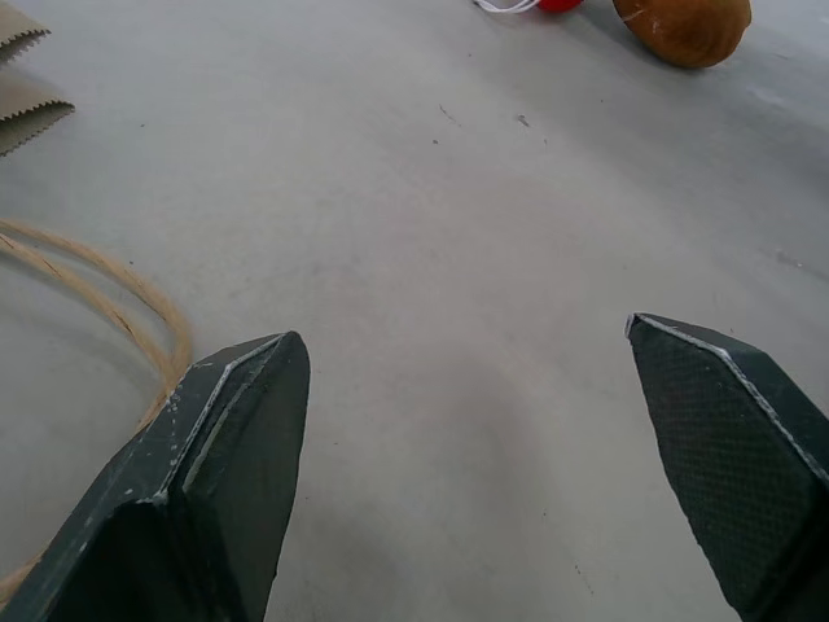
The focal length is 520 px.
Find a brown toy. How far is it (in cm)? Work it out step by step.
Position in the image: (683, 27)
Edges: (632, 34), (742, 34)
Span in the image = 742 - 632 = 110 px
True span ≈ 5.9 cm
Distance = focal length * true span / span in the image = 520 * 5.9 / 110 = 27.9 cm
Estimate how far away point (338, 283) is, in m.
0.145
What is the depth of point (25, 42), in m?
0.167
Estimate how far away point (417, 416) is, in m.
0.125
